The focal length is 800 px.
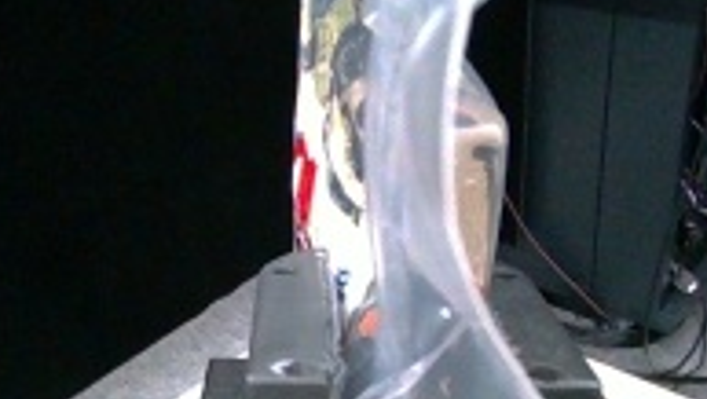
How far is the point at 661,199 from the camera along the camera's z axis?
1.301 metres

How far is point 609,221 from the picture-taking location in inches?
54.31

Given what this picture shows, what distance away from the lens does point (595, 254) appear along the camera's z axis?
4.699 feet

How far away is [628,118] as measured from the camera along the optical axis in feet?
4.194

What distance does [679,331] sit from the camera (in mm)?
1508

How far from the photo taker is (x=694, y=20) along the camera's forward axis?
1.148 meters

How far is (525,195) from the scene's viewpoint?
4.851ft

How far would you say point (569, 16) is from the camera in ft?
4.169
